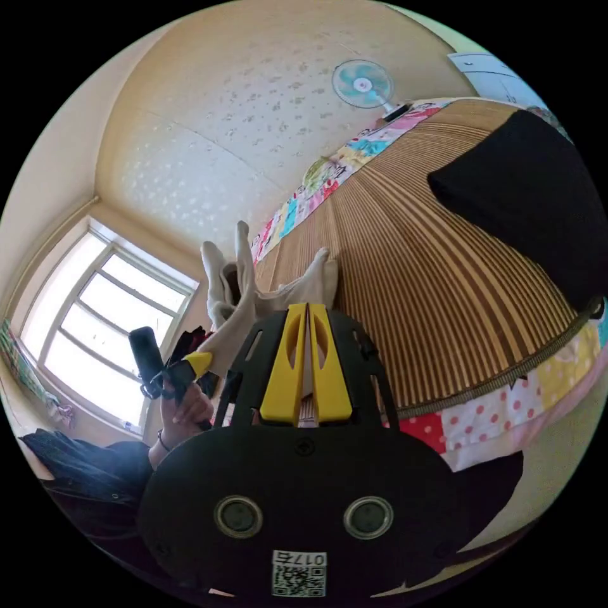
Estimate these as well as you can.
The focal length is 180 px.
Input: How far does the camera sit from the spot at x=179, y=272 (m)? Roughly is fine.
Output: 1.8
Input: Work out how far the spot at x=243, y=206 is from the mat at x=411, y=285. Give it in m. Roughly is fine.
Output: 1.7
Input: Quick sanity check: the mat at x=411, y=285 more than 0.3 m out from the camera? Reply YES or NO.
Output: NO
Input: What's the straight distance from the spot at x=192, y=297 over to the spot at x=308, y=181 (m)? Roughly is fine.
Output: 1.7
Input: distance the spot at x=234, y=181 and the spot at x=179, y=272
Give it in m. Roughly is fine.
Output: 1.2
